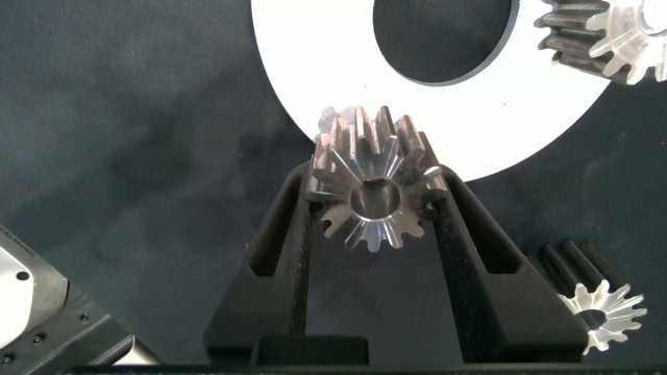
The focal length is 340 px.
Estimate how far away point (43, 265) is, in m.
0.26
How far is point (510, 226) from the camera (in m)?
0.17
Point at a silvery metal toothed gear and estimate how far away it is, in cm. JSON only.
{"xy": [376, 182], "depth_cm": 10.3}
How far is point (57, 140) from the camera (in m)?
0.16
